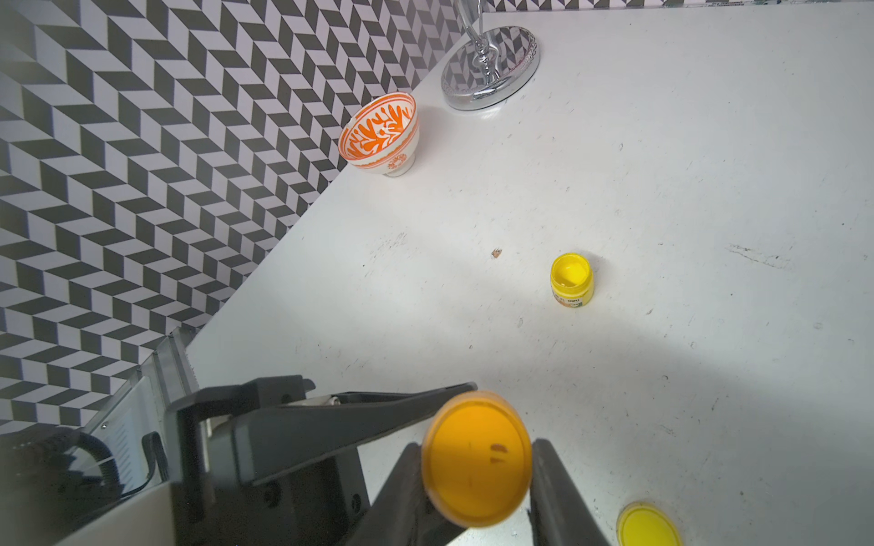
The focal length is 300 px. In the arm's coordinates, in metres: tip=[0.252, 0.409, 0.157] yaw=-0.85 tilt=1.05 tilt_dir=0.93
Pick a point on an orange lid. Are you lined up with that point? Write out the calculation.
Orange lid: pixel (475, 448)
Where the gripper would land if lowered straight down: (462, 458)
Offset right in the image ≈ 0.006 m
Offset up in the image ≈ 0.002 m
Image right, in the arm's axes = (cos(yaw), sin(yaw)) = (cos(-0.85), sin(-0.85)) = (0.660, -0.751)
Image up, in the arm's axes = (-sin(yaw), cos(yaw)) = (0.751, 0.660)
Move = offset right × image right + offset up × image up = 0.006 × (0.660, -0.751) + 0.002 × (0.751, 0.660) = (0.005, -0.003) m
Target = tip + move = (0.252, 0.409) + (0.005, -0.003) = (0.257, 0.406) m
Distance to move = √(0.005² + (-0.003)²) = 0.006 m
Lined up (within 0.02 m)? 0.006 < 0.02, so yes
